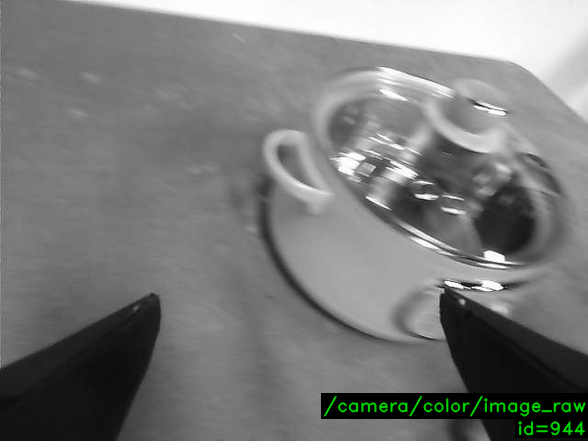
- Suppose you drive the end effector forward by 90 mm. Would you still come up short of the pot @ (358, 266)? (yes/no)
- Yes.
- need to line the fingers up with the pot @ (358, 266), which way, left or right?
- Right.
